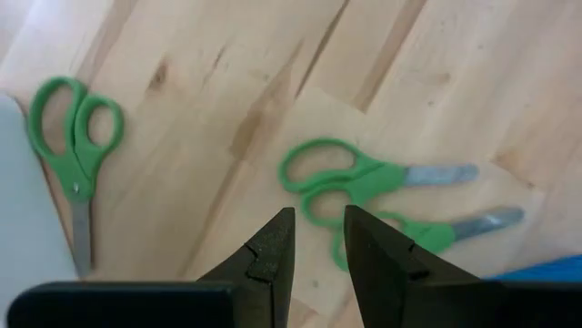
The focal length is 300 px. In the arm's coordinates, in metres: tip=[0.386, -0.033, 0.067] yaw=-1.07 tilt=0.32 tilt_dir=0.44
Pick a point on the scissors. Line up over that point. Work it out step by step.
Scissors: at (373, 178)
Where the gripper would land: (307, 193)
Error right in the picture ≈ 0.042 m
Error up in the picture ≈ 0.010 m
Picture right, in the arm's axes = (cos(yaw), sin(yaw)) = (cos(-1.07), sin(-1.07)) = (0.480, -0.877)
Picture up, in the arm's axes = (-sin(yaw), cos(yaw)) = (0.877, 0.480)
Move = error right · picture right + error up · picture up = 0.042 · (0.480, -0.877) + 0.010 · (0.877, 0.480) = (0.029, -0.032) m
Target = tip + move = (0.386, -0.033) + (0.029, -0.032) = (0.415, -0.065) m
Length of the move = √(0.029² + (-0.032)²) = 0.043 m
Lined up already (within 0.02 m)? 0.043 ≥ 0.02, so no
